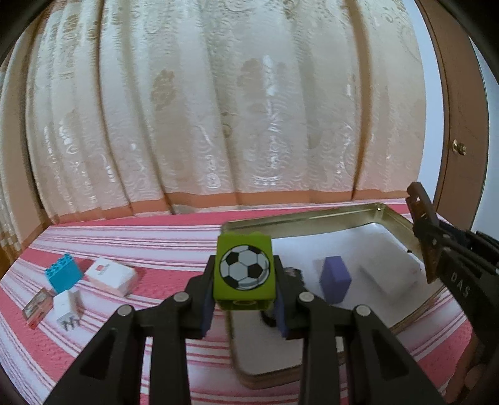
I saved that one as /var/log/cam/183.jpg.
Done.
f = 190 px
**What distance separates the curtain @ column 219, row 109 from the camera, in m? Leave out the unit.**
0.303

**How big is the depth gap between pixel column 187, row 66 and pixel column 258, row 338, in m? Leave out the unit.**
0.097

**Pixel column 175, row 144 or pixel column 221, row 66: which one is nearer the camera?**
pixel column 221, row 66

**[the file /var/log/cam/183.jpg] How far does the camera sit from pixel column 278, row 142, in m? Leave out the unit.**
0.339

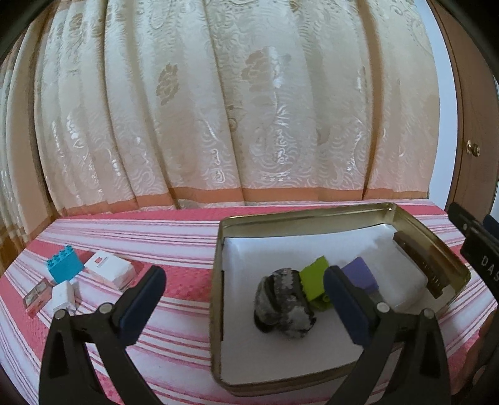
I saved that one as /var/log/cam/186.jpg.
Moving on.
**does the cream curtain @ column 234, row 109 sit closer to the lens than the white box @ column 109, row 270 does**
no

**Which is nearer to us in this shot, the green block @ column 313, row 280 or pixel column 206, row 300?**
green block @ column 313, row 280

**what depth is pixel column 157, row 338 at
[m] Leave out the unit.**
0.146

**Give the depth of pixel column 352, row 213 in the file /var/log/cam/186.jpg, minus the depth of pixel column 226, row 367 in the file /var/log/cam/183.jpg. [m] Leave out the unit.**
0.132

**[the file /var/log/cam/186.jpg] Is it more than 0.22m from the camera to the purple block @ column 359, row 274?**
no

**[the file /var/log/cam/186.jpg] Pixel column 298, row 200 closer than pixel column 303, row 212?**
no

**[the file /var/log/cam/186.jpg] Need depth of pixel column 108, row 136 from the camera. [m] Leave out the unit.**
0.300

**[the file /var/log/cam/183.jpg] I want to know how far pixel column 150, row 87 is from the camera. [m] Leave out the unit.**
0.298

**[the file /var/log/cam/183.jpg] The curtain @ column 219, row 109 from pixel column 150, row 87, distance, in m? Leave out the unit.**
0.169

